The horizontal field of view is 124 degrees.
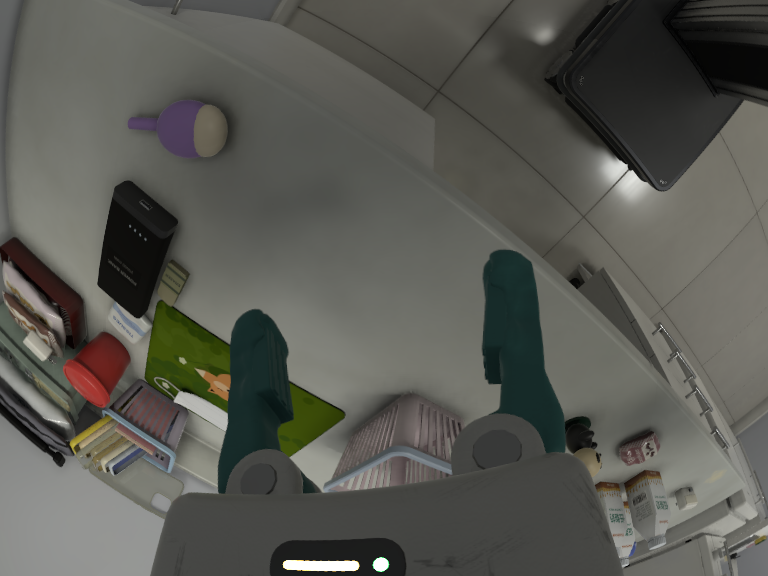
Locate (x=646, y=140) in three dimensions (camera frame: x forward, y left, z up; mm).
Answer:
(627, -619, 348)

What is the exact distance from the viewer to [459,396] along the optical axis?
1.182 feet

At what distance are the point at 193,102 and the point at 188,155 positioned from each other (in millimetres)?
40

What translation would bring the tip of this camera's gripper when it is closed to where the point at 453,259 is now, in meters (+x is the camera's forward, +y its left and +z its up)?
(0.146, -0.055, 0.028)

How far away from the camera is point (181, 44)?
192 millimetres

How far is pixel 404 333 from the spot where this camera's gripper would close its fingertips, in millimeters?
200

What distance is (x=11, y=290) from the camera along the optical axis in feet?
1.025

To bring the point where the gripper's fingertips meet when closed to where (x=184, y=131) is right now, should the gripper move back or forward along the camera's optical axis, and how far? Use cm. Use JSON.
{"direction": "forward", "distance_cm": 8.3}

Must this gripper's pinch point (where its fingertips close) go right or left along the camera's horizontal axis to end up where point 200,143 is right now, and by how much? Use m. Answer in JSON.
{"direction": "left", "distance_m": 0.127}

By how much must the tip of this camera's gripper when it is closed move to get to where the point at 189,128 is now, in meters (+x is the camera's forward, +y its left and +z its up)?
(0.082, 0.134, 0.117)

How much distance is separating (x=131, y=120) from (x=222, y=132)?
101 millimetres

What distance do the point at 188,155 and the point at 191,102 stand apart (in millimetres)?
40

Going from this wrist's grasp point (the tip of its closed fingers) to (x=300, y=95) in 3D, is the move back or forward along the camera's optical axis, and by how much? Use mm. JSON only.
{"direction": "forward", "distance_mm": 91}

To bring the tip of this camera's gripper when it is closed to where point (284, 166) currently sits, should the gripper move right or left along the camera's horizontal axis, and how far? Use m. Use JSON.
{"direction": "left", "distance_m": 0.071}

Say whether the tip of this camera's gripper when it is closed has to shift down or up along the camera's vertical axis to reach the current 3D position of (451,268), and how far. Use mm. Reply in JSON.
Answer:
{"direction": "up", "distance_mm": 21}

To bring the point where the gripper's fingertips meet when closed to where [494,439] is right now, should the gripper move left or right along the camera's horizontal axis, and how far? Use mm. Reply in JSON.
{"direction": "right", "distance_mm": 23}

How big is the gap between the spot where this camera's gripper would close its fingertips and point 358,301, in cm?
18.3

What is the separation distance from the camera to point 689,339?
3.953ft

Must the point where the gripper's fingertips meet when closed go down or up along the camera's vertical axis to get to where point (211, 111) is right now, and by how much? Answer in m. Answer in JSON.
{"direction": "up", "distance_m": 0.128}

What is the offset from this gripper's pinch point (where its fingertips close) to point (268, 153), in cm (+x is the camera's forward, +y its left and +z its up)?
(11.6, 8.3, 10.5)
